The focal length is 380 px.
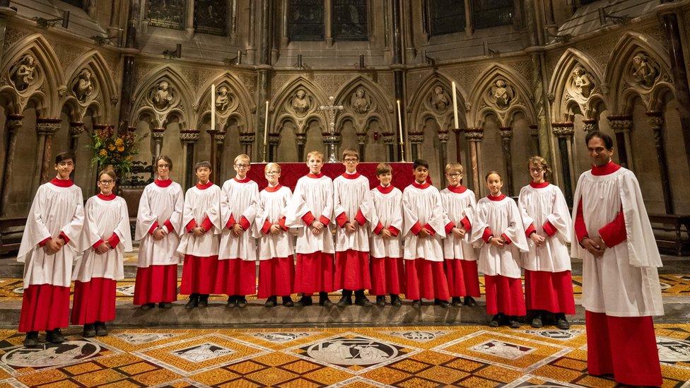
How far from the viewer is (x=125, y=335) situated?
12.7 ft

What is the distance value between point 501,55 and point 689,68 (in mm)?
4011

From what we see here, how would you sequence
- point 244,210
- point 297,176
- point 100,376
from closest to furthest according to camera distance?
point 100,376, point 244,210, point 297,176

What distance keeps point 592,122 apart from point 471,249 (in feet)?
22.8

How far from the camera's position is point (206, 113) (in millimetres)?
10625

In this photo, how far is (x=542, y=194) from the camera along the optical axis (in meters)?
4.07

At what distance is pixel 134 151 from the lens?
28.6 ft

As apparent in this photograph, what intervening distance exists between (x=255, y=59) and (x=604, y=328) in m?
10.6

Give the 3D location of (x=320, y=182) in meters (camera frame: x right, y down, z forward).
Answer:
(-0.29, -0.14, 4.54)

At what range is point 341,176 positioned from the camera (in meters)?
4.65

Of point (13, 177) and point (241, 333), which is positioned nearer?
point (241, 333)

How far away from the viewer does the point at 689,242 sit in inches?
264

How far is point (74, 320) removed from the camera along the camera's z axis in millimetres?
3750

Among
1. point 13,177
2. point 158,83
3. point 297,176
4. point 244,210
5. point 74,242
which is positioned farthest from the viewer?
point 158,83

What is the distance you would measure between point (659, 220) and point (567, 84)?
4045 mm

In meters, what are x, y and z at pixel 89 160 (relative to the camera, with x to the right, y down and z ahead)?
(-6.54, -0.87, 9.63)

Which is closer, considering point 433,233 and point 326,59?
point 433,233

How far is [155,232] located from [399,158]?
7.46m

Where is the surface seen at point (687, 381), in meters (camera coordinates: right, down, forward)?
(2.45, 1.34, 2.69)

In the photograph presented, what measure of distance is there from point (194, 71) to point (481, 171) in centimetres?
860

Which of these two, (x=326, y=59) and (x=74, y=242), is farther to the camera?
(x=326, y=59)

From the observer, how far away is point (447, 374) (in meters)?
2.86

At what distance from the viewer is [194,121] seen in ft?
34.3
